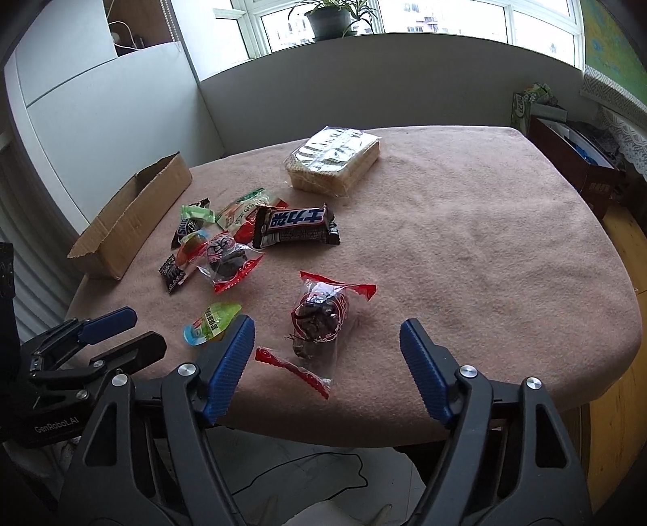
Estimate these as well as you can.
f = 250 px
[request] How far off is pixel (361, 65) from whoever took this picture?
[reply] roughly 0.595m
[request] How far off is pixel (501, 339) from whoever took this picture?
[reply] roughly 0.127m
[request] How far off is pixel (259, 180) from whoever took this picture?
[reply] roughly 0.336m
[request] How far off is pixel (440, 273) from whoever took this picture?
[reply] roughly 0.171m
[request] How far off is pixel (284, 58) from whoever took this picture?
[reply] roughly 0.594m
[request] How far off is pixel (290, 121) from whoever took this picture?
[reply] roughly 0.763m
